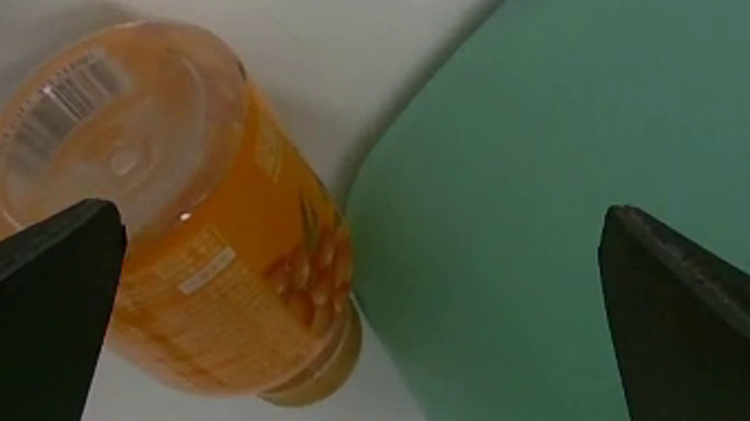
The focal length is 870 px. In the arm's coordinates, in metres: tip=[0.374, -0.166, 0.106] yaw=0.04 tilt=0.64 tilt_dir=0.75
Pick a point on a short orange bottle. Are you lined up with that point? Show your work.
Short orange bottle: pixel (173, 228)
Spot straight below the gripper: (275, 135)
Error right in the image ≈ -0.026 m
Error up in the image ≈ -0.007 m
Image right, in the arm's axes = (cos(yaw), sin(yaw)) = (cos(0.04), sin(0.04)) = (0.999, 0.040)
Image up, in the arm's axes = (-sin(yaw), cos(yaw)) = (-0.040, 0.999)
Move = error right × image right + error up × image up = -0.026 × (0.999, 0.040) + (-0.007) × (-0.040, 0.999) = (-0.026, -0.008) m
Goal = tip + move = (0.374, -0.166) + (-0.026, -0.008) = (0.348, -0.174) m
Length of the move = √((-0.026)² + (-0.008)²) = 0.027 m
Lined up (within 0.02 m)? 0.027 ≥ 0.02, so no
